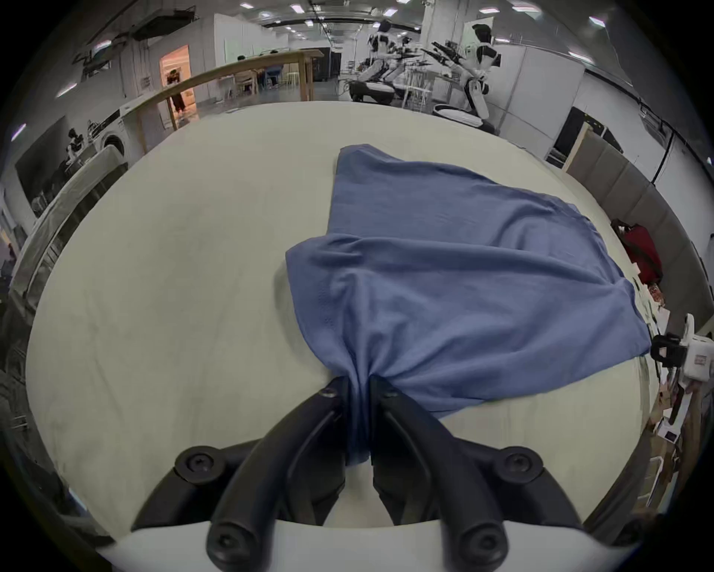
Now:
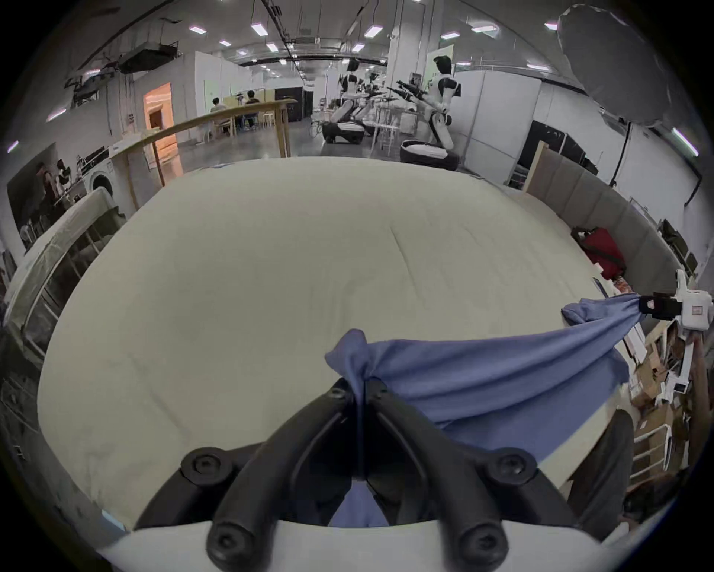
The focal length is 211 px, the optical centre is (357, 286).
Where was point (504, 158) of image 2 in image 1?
[542, 138]
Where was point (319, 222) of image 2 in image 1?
[335, 151]
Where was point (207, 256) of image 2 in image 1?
[191, 189]
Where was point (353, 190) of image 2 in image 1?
[380, 128]
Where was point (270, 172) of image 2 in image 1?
[285, 112]
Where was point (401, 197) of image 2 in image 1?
[437, 142]
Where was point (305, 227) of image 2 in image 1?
[316, 156]
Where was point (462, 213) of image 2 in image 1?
[507, 171]
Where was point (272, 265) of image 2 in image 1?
[263, 193]
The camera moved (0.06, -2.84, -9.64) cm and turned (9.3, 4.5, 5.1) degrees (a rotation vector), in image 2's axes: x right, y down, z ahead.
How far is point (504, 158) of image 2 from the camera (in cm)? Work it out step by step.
Match in image 1: (542, 138)
Lens distortion: too large to triangulate
Depth by eye ≈ 202.0 cm
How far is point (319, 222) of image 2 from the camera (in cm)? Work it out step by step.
Match in image 1: (335, 151)
Lens distortion: too large to triangulate
Depth by eye ≈ 41.8 cm
